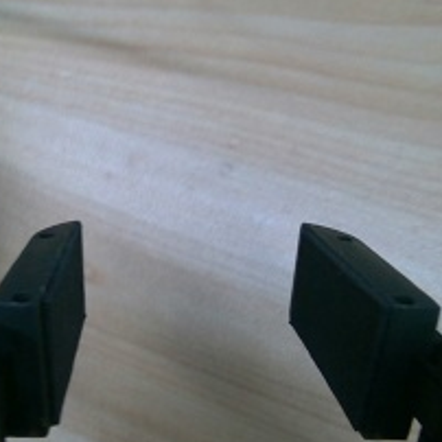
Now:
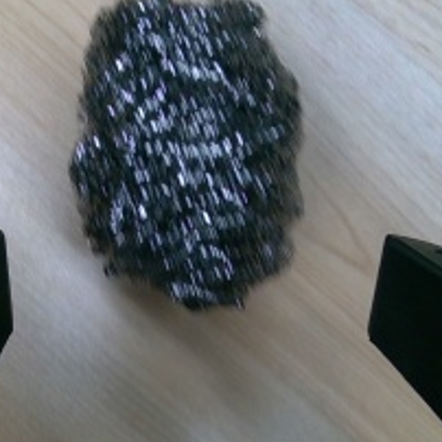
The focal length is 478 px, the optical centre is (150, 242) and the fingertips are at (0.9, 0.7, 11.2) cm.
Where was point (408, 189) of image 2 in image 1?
[107, 203]
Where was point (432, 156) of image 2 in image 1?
[113, 172]
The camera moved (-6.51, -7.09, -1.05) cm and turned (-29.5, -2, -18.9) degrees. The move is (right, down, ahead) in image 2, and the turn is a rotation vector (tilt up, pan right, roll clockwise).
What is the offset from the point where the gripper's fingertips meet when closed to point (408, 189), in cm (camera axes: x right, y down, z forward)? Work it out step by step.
Match in image 1: (107, 203)
Lens distortion: small
Without the rotation = (107, 203) rotated by (29.5, 2, 18.9) degrees = (181, -89)
Parallax in y = -89 − 189 = -278 px
Pixels from centre = -89 − 242 = -331 px
Depth = (focal length × move down − pixels from centre × move ahead) ÷ parallax = (478 × (-7.09) − (-331) × (-1.05)) ÷ (-278) = (-3389.02 − 347.55) ÷ (-278) = -3736.57 ÷ (-278) = 13.4 cm
Right of the camera = (x − centre x) × depth ÷ focal length = (408 − 150) × 13.4 ÷ 478 = 7.2 cm
Down from the camera = (y − centre y) × depth ÷ focal length = (189 − 242) × 13.4 ÷ 478 = -1.5 cm
Offset = (right, down, depth) − fingertips = (7.2, -1.5, 13.4) − (0.9, 0.7, 11.2) = (6.3, -2.2, 2.2) cm
Is that point where the fingertips would close? no
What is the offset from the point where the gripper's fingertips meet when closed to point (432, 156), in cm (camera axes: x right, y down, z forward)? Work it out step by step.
Match in image 1: (113, 172)
Lens distortion: small
Without the rotation = (113, 172) rotated by (29.5, 2, 18.9) degrees = (202, -132)
Parallax in y = -132 − 156 = -288 px
Pixels from centre = -132 − 242 = -374 px
Depth = (focal length × move down − pixels from centre × move ahead) ÷ parallax = (478 × (-7.09) − (-374) × (-1.05)) ÷ (-288) = (-3389.02 − 392.7) ÷ (-288) = -3781.72 ÷ (-288) = 13.1 cm
Right of the camera = (x − centre x) × depth ÷ focal length = (432 − 150) × 13.1 ÷ 478 = 7.7 cm
Down from the camera = (y − centre y) × depth ÷ focal length = (156 − 242) × 13.1 ÷ 478 = -2.4 cm
Offset = (right, down, depth) − fingertips = (7.7, -2.4, 13.1) − (0.9, 0.7, 11.2) = (6.8, -3.1, 1.9) cm
Is that point where the fingertips would close? no
